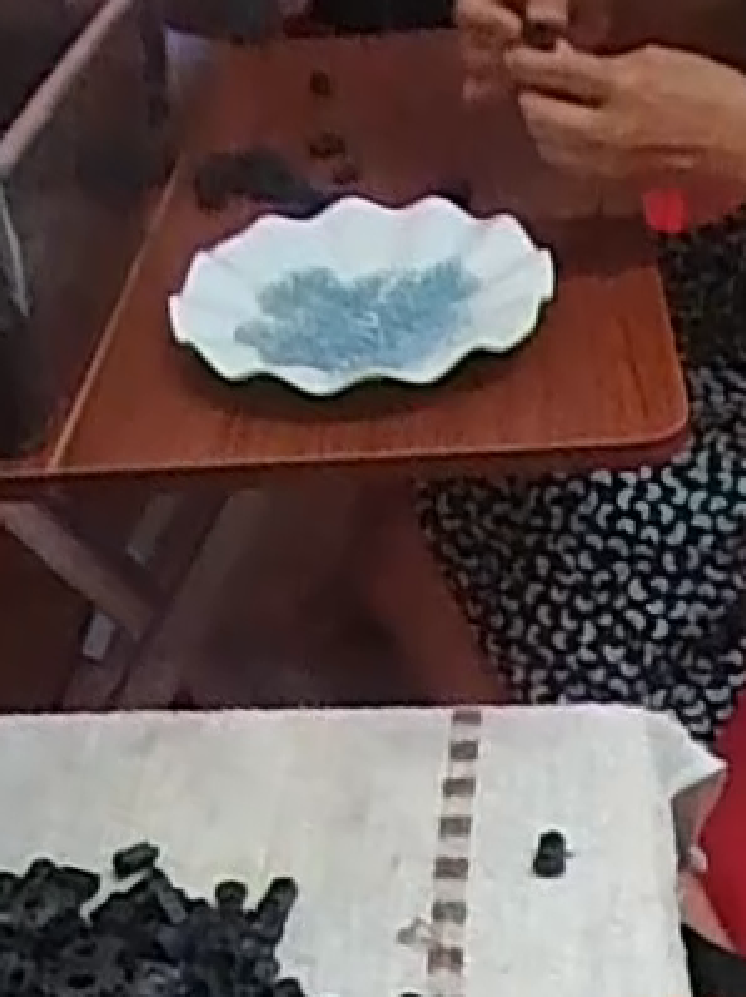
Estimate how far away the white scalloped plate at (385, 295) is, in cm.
75.4
